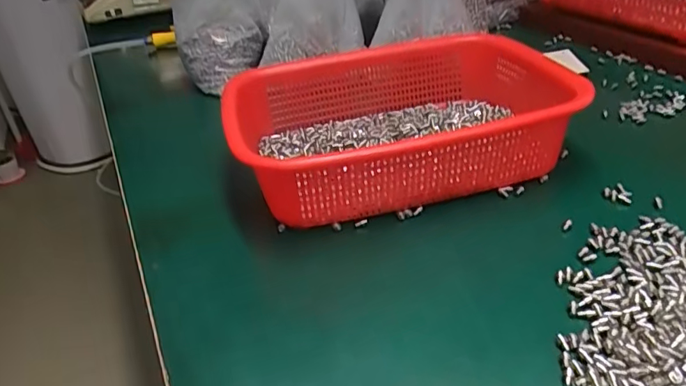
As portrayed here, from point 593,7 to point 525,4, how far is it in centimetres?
14.8

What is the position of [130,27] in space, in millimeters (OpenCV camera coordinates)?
(-468, -364, 1131)

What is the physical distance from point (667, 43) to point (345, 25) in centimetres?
37.0

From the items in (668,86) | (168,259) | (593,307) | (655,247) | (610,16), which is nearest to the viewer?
(593,307)

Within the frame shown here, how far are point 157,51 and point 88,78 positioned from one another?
0.189 meters

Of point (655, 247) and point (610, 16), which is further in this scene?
point (610, 16)

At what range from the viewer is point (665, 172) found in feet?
1.371

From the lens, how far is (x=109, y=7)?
3.591 ft

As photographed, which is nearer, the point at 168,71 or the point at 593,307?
the point at 593,307

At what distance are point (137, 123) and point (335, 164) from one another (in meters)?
0.763

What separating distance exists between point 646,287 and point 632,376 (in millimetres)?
76

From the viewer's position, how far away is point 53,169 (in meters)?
2.461

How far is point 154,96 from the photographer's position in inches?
36.03

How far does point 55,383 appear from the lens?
2.059m

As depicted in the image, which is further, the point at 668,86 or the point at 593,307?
the point at 668,86

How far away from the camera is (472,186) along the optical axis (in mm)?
406

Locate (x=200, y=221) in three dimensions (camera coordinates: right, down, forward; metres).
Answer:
(-0.114, 0.023, 0.411)

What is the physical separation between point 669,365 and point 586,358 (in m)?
0.038

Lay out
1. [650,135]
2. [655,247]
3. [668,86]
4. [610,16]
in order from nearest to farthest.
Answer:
[655,247]
[650,135]
[668,86]
[610,16]

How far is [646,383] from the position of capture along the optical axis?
0.252 metres

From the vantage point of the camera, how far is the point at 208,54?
0.659m

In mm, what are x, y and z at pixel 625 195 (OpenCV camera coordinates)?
(217, 2, 394)

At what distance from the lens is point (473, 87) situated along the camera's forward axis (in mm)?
557
